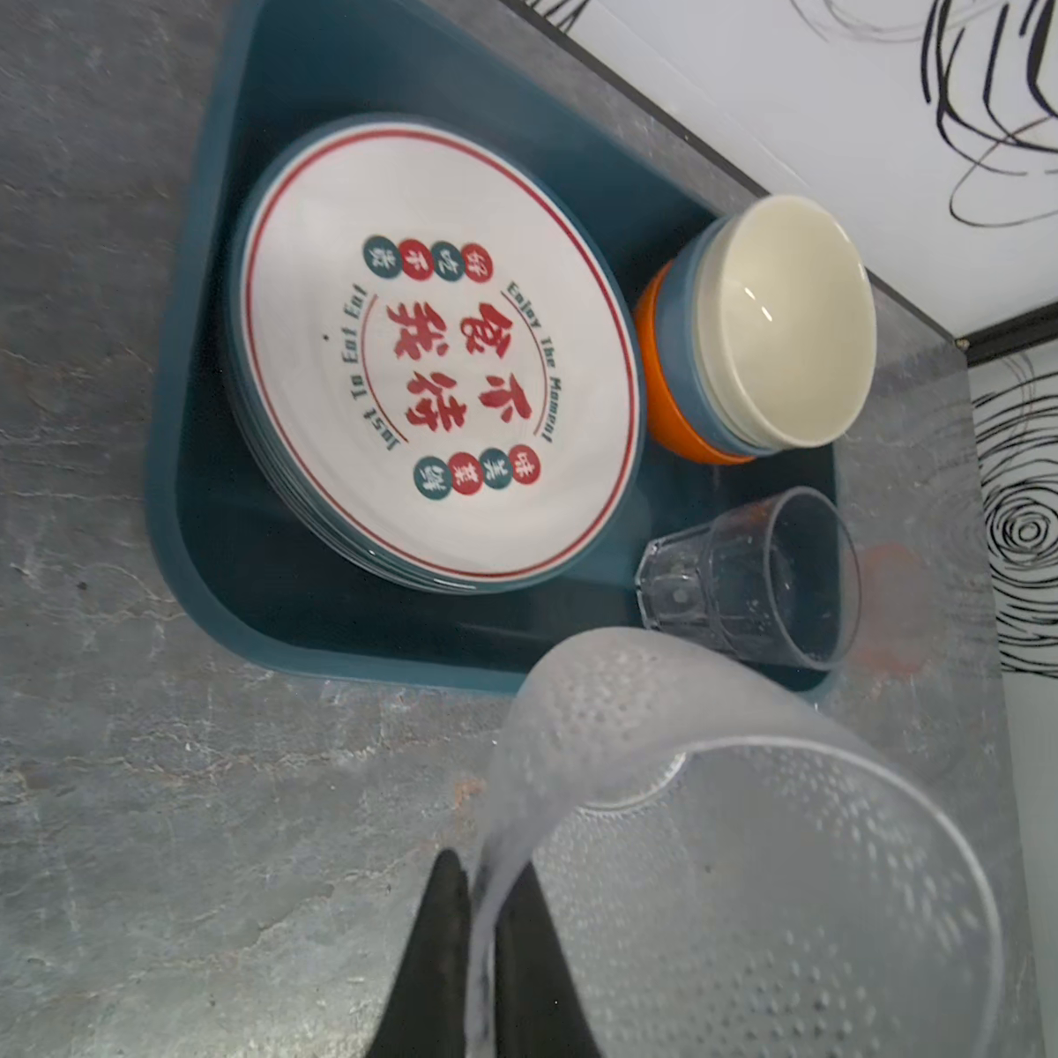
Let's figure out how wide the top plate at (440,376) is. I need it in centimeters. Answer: 19.5 centimeters
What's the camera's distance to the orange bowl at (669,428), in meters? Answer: 0.317 meters
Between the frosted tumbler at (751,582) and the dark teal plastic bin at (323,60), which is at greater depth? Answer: the frosted tumbler
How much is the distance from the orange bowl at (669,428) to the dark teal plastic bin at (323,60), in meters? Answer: 0.221 meters
